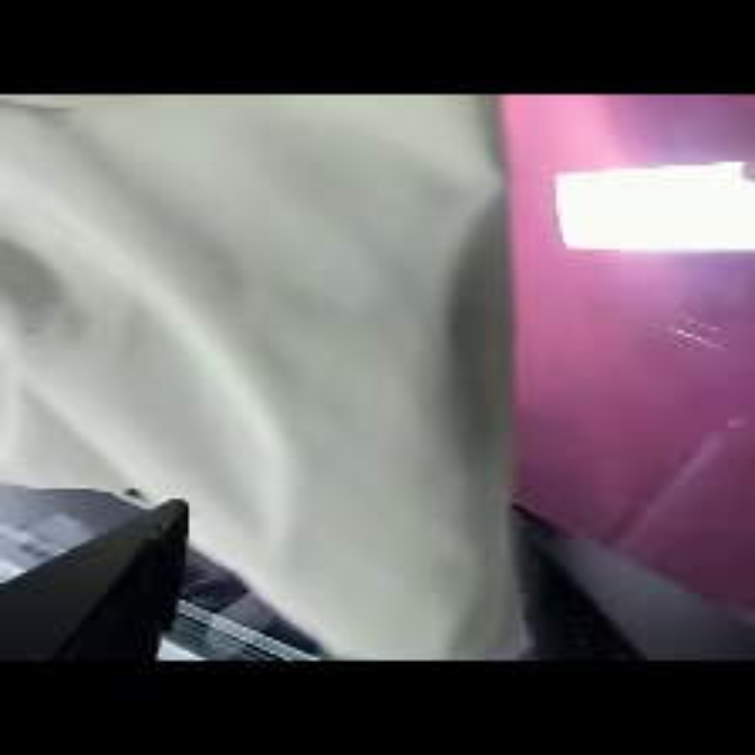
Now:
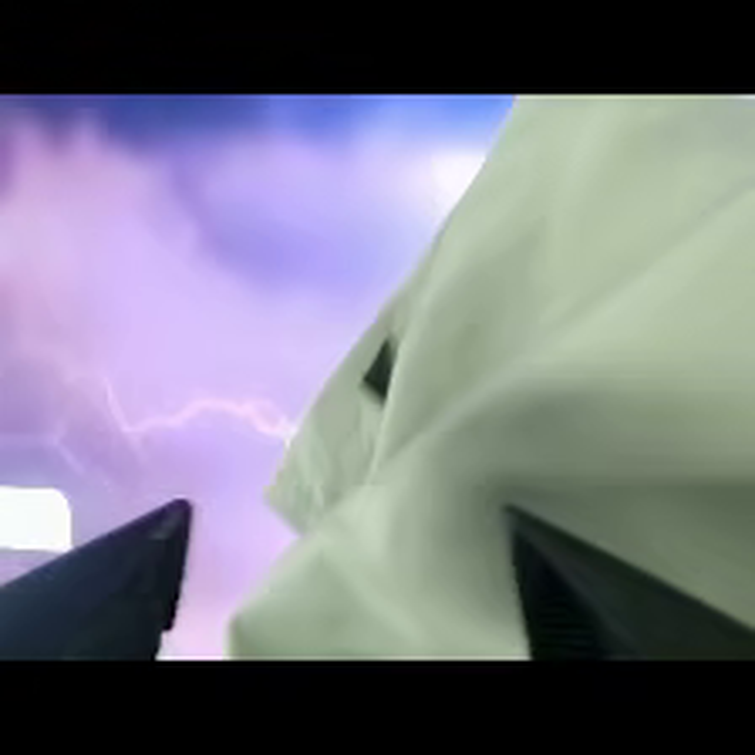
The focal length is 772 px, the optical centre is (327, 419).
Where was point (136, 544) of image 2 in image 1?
on the gripper
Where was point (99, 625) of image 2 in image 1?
on the gripper
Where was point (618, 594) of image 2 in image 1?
on the gripper
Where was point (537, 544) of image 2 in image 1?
on the gripper
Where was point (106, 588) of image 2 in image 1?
on the gripper
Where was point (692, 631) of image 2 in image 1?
on the gripper
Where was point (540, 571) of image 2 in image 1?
on the gripper
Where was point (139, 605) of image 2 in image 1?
on the gripper
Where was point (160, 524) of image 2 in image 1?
on the gripper
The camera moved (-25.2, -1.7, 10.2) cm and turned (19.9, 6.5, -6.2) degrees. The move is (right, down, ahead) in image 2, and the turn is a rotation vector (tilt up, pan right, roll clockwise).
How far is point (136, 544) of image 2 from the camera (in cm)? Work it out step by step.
In image 1: it moves with the camera, so can't triangulate
Estimated depth ~ 14.0 cm
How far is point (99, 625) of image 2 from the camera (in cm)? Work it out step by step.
In image 1: it moves with the camera, so can't triangulate
Estimated depth ~ 12.3 cm
